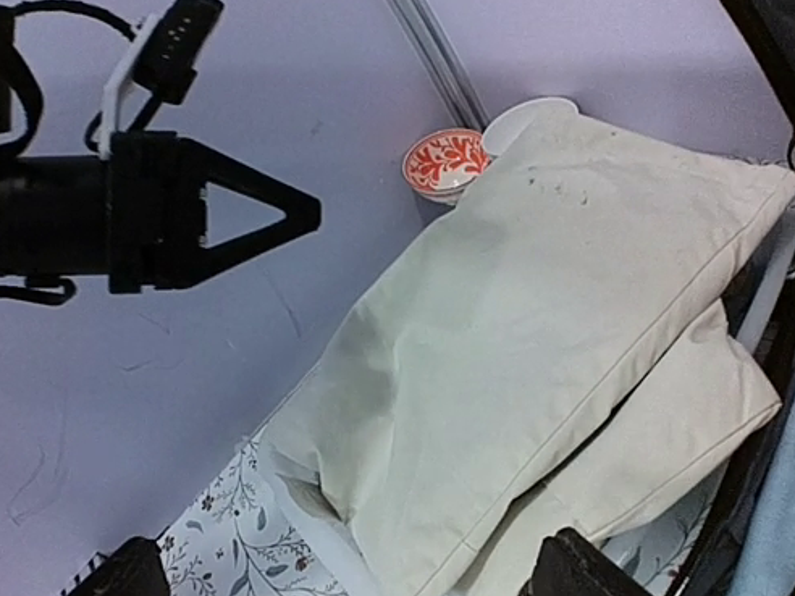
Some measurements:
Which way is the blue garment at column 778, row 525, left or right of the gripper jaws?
right
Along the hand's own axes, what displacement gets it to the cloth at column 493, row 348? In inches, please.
right by 3.3 inches; down by 2.8 inches; forward by 7.6 inches
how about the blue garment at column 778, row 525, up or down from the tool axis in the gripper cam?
down
